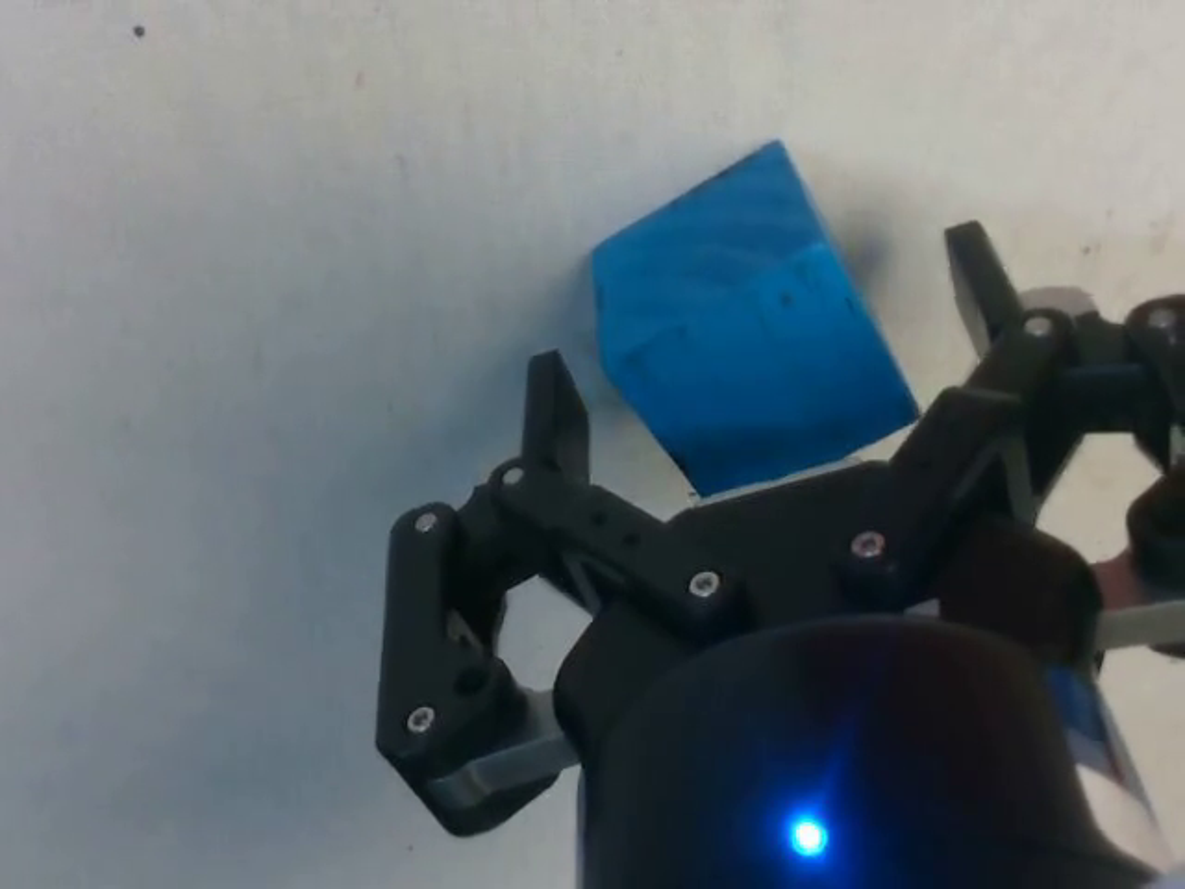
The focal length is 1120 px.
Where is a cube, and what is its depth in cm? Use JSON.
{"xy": [750, 325], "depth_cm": 21.7}
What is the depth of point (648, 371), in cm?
22.3
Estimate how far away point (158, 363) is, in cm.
27.3
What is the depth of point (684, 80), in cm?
23.7
